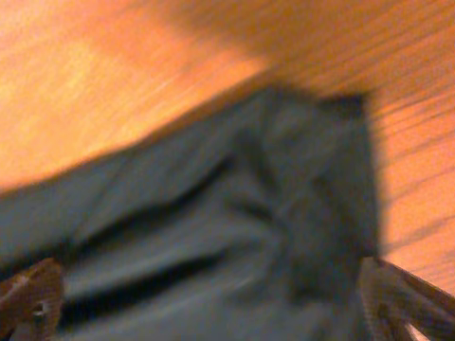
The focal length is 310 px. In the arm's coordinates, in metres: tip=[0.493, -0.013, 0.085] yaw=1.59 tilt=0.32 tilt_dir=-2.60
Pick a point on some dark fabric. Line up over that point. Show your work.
Dark fabric: at (208, 230)
Spot straight below the gripper: (234, 203)
Gap right in the image ≈ -0.016 m
Gap up in the image ≈ -0.019 m
Image right, in the arm's axes = (cos(yaw), sin(yaw)) = (cos(1.59), sin(1.59)) = (-0.019, 1.000)
Image up, in the arm's axes = (-sin(yaw), cos(yaw)) = (-1.000, -0.019)
Move = gap right × image right + gap up × image up = -0.016 × (-0.019, 1.000) + (-0.019) × (-1.000, -0.019) = (0.019, -0.016) m
Target = tip + move = (0.493, -0.013) + (0.019, -0.016) = (0.512, -0.029) m
Distance to move = √(0.019² + (-0.016)²) = 0.025 m
Lined up already (within 0.02 m)? 0.025 ≥ 0.02, so no
